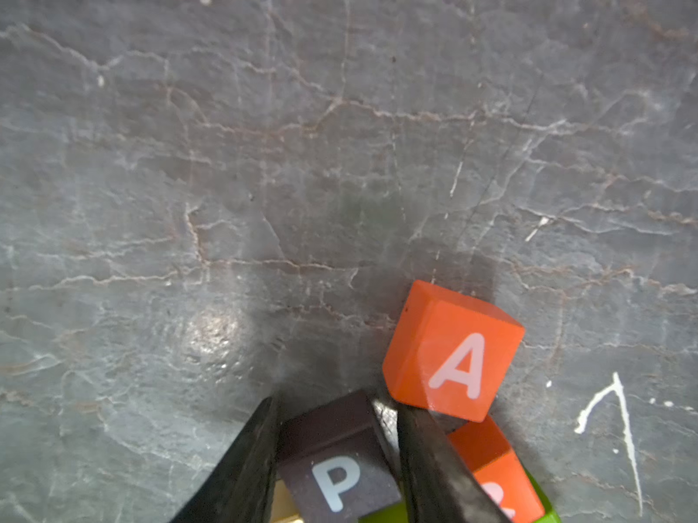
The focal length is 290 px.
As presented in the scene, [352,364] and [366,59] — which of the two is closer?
[366,59]

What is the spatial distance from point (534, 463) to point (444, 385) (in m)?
0.066

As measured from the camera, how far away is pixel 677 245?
0.319 feet

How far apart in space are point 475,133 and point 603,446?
0.396ft

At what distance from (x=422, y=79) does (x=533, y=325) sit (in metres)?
0.080

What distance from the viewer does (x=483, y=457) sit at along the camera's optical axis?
0.305ft

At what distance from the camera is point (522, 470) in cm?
9.4

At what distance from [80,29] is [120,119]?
0.019 m

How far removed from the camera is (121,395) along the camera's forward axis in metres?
0.089

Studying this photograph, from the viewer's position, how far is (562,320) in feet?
0.327

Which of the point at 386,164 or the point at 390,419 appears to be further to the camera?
the point at 390,419

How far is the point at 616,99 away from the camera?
0.273 feet

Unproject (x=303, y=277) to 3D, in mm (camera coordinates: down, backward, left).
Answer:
(4, -86, 14)

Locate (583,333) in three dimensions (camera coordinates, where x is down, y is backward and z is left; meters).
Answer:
(0.023, -0.102, -0.079)

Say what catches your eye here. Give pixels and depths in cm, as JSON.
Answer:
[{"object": "block", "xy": [452, 353], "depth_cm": 8.0}]

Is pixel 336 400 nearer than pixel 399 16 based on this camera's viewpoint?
No

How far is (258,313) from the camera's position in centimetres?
8.7

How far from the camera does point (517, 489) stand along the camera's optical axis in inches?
3.75
